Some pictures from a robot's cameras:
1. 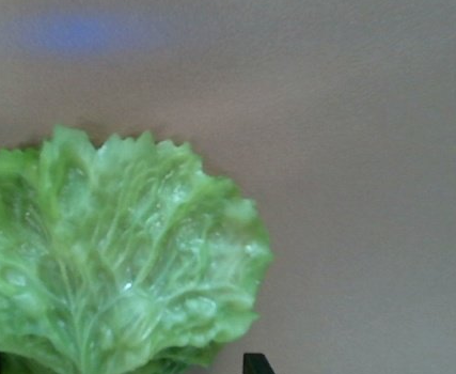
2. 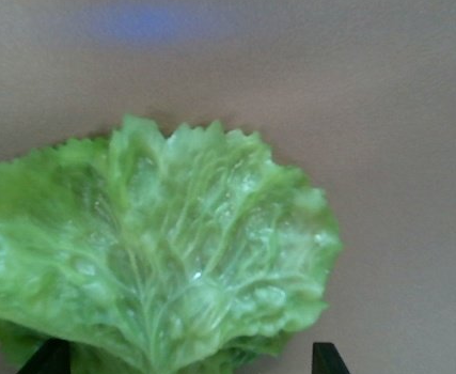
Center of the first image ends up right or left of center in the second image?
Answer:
right
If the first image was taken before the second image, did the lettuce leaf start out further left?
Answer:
yes
